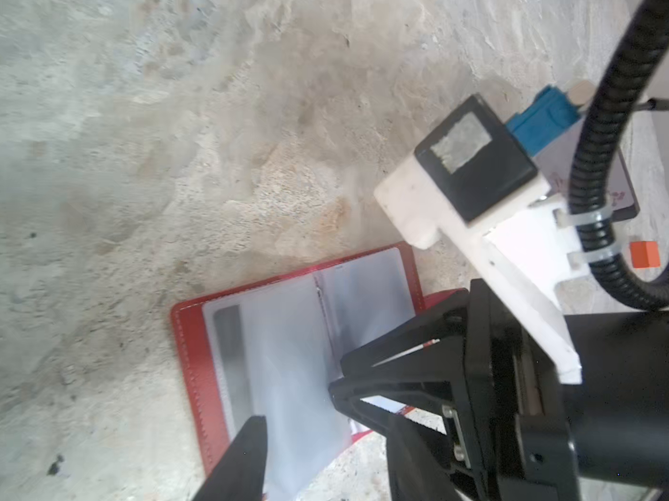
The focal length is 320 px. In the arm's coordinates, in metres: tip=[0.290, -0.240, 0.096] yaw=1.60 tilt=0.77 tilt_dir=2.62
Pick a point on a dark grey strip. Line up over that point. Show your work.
Dark grey strip: at (227, 355)
Where the gripper would land: (247, 375)
Error right in the image ≈ -0.011 m
Error up in the image ≈ 0.010 m
Image right, in the arm's axes = (cos(yaw), sin(yaw)) = (cos(1.60), sin(1.60)) = (-0.029, 1.000)
Image up, in the arm's axes = (-sin(yaw), cos(yaw)) = (-1.000, -0.029)
Move = error right × image right + error up × image up = -0.011 × (-0.029, 1.000) + 0.010 × (-1.000, -0.029) = (-0.010, -0.011) m
Target = tip + move = (0.290, -0.240) + (-0.010, -0.011) = (0.280, -0.251) m
Length of the move = √((-0.010)² + (-0.011)²) = 0.015 m
Already lined up (within 0.02 m)? 0.015 < 0.02, so yes
